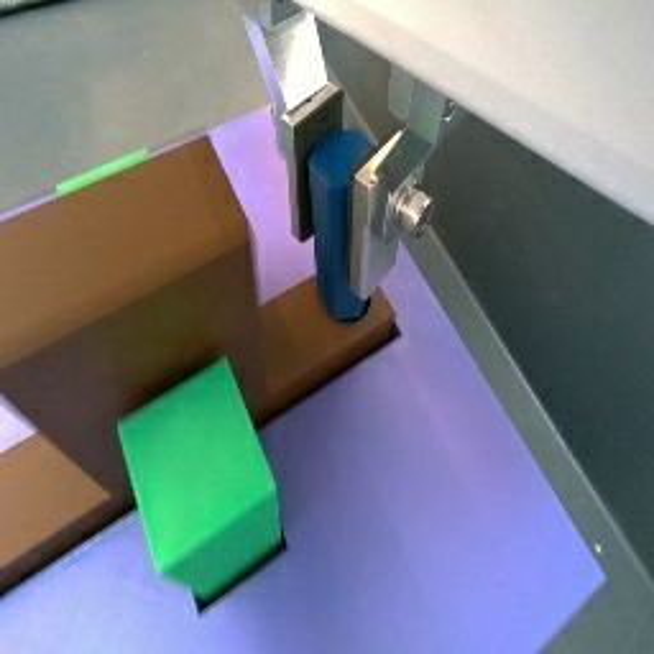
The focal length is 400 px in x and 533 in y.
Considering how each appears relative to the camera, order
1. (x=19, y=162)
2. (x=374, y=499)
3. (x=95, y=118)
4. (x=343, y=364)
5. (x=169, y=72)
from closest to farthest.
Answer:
(x=374, y=499) → (x=343, y=364) → (x=19, y=162) → (x=95, y=118) → (x=169, y=72)

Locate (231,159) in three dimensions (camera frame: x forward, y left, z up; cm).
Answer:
(21.1, 4.7, 6.7)

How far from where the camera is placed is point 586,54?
2.23 inches

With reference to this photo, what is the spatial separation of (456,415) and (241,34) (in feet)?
1.01

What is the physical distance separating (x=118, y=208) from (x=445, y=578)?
135mm

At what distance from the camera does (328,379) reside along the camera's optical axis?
0.17m

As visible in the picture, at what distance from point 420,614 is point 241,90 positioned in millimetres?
296

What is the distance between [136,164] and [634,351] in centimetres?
21.5

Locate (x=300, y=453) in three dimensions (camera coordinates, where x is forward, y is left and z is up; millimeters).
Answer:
(154, 8, -37)

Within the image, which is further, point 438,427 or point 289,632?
point 438,427

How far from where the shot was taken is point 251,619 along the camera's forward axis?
0.433 feet

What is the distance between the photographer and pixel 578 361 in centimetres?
20.6

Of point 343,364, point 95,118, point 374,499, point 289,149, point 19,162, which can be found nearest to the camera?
point 289,149

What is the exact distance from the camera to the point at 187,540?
9.1 centimetres

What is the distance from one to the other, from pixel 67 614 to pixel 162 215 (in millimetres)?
108

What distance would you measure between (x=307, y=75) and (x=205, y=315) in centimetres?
6.8

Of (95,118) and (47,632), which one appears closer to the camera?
(47,632)

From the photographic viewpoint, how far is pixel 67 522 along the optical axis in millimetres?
130

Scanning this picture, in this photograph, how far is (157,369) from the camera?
0.336 ft

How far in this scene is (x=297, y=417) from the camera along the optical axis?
0.524 feet

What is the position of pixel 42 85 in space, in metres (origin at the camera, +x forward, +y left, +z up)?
(0.304, 0.214, 0.140)

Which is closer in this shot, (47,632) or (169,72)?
(47,632)

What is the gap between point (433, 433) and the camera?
16.0cm
